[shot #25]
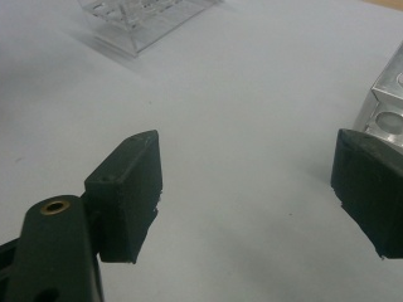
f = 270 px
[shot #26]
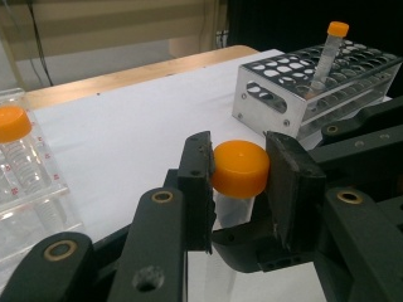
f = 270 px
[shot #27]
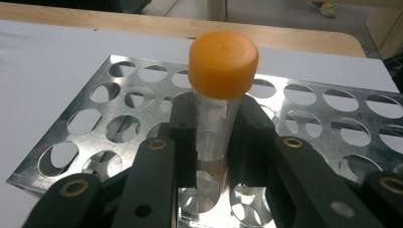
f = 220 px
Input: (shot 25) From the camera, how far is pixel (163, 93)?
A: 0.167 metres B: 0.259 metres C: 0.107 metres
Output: B
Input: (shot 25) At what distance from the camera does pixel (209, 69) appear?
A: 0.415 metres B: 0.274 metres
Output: B
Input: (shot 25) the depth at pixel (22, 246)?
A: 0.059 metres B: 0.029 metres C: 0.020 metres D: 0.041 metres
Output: A
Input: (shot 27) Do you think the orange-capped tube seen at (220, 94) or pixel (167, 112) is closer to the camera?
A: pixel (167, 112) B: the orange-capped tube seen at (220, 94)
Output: B
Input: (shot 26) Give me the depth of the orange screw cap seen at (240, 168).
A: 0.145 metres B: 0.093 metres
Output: B
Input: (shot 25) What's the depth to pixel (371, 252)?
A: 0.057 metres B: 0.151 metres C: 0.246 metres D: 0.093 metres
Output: B
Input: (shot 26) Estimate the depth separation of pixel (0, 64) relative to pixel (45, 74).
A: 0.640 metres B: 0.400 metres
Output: A
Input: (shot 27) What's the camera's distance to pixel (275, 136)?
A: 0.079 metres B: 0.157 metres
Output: A
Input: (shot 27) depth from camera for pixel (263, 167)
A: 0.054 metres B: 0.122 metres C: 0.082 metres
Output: C
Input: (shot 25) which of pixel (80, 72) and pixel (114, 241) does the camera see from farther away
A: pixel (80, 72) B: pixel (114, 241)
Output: A
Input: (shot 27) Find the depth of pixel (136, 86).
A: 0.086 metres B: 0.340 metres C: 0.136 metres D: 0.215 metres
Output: C
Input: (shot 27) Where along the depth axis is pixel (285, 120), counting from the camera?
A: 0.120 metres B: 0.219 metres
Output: A
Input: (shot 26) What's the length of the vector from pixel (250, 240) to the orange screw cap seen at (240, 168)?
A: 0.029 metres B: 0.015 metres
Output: A
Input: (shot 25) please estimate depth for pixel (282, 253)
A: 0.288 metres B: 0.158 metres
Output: B
